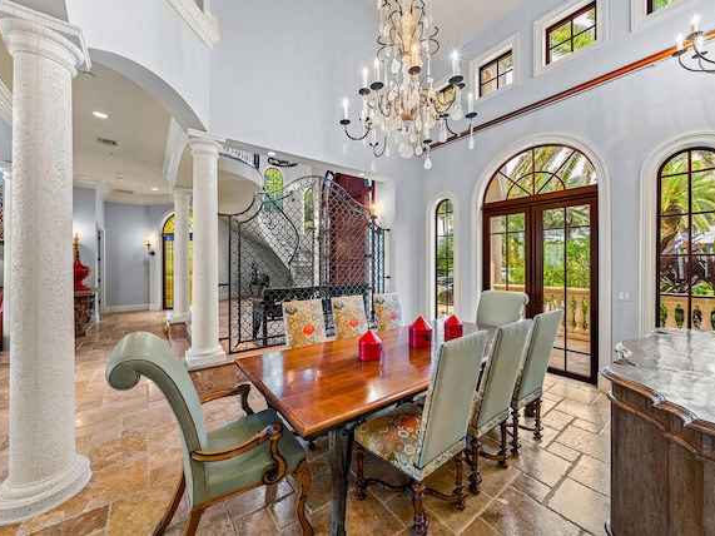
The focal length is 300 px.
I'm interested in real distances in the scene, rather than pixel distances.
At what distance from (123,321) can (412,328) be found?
704 cm

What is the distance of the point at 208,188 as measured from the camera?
10.2 ft

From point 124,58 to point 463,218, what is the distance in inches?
164

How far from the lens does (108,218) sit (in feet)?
24.5

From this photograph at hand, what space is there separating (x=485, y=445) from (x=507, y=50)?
15.9ft

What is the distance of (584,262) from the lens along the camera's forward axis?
3.61 m

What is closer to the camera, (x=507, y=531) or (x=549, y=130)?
(x=507, y=531)

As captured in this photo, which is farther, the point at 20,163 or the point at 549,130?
the point at 549,130

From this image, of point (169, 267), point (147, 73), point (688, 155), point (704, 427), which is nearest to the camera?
point (704, 427)

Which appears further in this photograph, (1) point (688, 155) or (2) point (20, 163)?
(1) point (688, 155)

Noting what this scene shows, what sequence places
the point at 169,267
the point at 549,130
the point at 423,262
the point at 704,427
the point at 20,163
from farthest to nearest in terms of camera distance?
the point at 169,267, the point at 423,262, the point at 549,130, the point at 20,163, the point at 704,427

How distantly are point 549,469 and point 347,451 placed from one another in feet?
4.89

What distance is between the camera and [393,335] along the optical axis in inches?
110

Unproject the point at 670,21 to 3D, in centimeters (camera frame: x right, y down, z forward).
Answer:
(290, -229, 299)

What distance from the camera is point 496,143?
4.30 meters

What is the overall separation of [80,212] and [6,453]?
5645 millimetres

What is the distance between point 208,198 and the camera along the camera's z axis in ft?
10.2

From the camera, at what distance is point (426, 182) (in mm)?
5237

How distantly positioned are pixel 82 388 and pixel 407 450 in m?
3.60

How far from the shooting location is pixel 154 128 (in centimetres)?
384

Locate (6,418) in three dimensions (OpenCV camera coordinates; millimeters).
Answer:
(-3106, 1334, 2535)

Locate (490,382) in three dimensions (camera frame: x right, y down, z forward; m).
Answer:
(0.75, 0.66, 1.78)

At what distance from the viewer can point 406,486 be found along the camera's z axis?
1771mm
